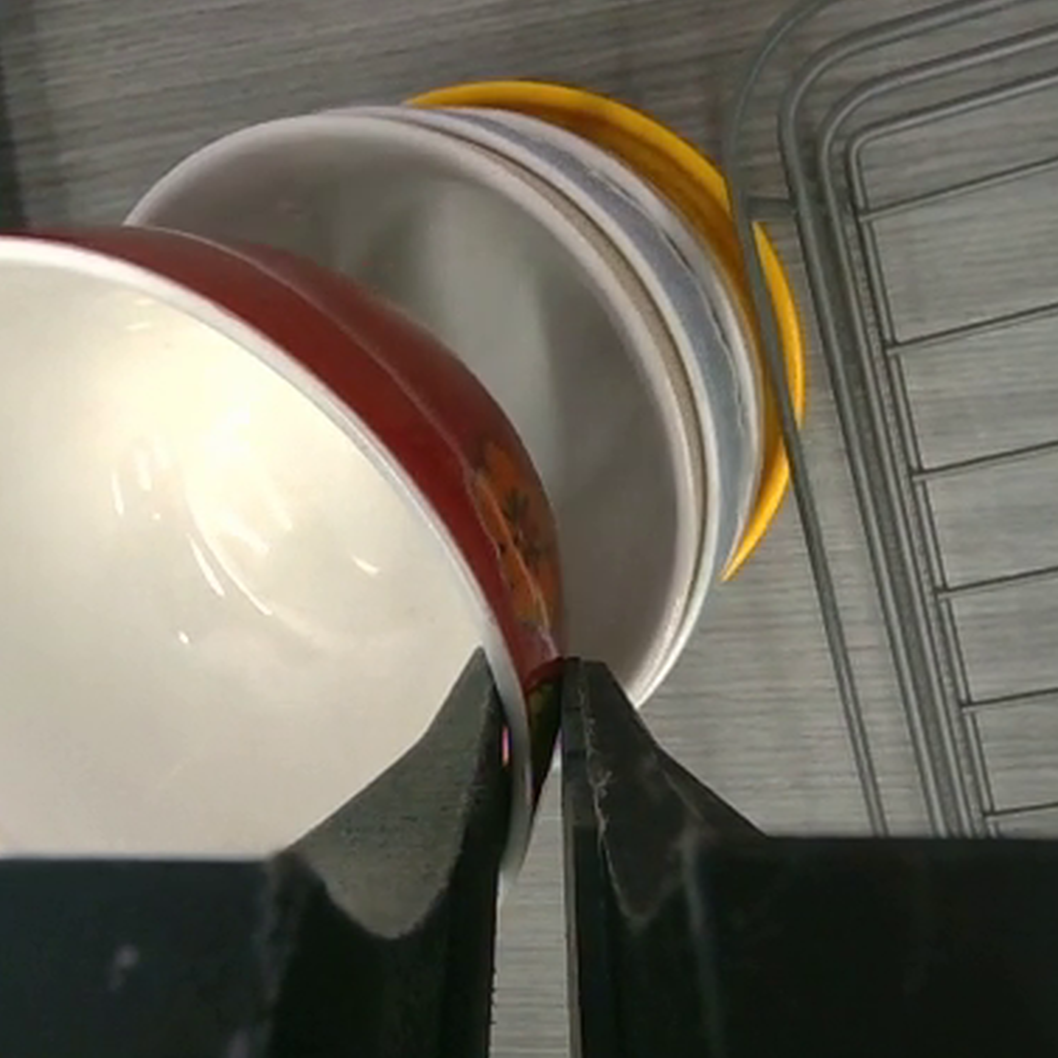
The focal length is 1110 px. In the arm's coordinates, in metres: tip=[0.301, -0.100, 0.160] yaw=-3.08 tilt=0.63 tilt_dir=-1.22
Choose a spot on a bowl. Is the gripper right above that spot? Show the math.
Bowl: at (161, 529)
Spot straight below the gripper: (589, 593)
Error right in the picture ≈ -0.067 m
Error up in the picture ≈ 0.011 m
Picture right, in the arm's axes = (cos(yaw), sin(yaw)) = (cos(-3.08), sin(-3.08)) = (-0.998, -0.062)
Picture up, in the arm's axes = (-sin(yaw), cos(yaw)) = (0.062, -0.998)
Move = error right × picture right + error up × picture up = -0.067 × (-0.998, -0.062) + 0.011 × (0.062, -0.998) = (0.068, -0.007) m
Target = tip + move = (0.301, -0.100) + (0.068, -0.007) = (0.369, -0.107) m
Distance to move = √(0.068² + (-0.007)²) = 0.068 m
Lined up (within 0.02 m)? 0.068 ≥ 0.02, so no
